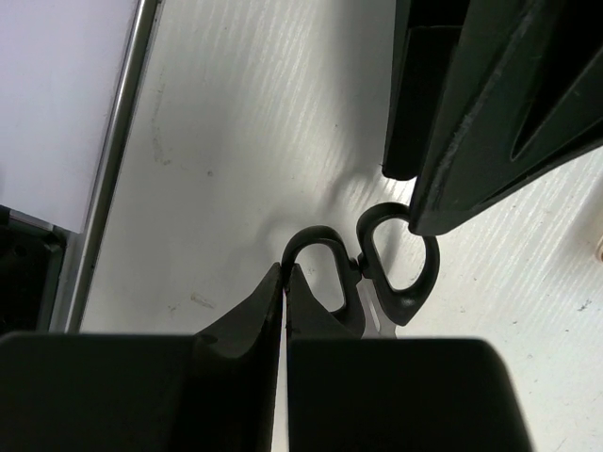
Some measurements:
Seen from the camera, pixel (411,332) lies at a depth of 7.8 inches.
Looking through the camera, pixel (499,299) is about 7.6 inches away.
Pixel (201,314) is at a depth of 7.7 inches.
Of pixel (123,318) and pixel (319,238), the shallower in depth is pixel (319,238).
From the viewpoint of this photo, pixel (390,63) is 6.3 inches away.
